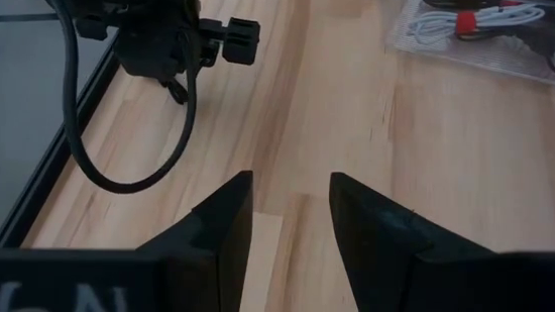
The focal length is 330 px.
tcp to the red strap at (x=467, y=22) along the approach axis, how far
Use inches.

About 10.3 in.

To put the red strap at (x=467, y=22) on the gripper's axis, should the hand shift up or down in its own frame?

You'd move up.

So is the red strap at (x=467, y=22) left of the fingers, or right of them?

For the red strap at (x=467, y=22), it's right.

